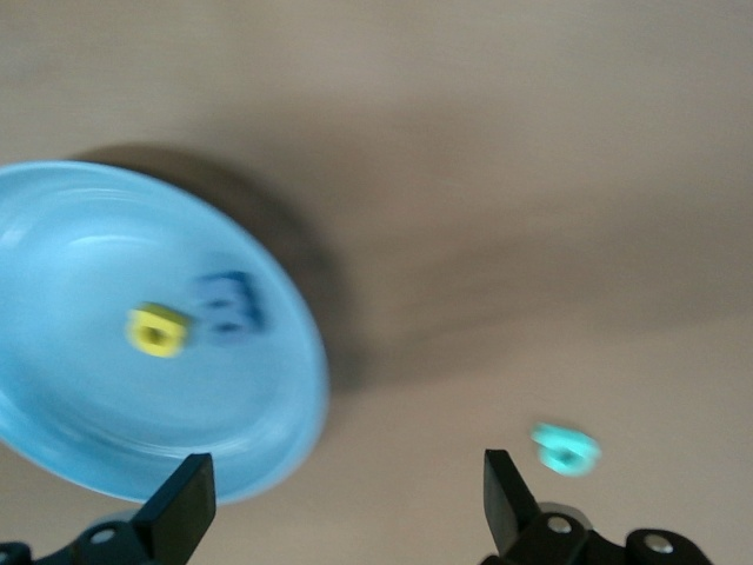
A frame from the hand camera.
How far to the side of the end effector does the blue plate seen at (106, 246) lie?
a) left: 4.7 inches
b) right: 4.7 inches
a)
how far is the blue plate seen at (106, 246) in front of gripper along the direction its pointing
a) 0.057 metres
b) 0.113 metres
a)
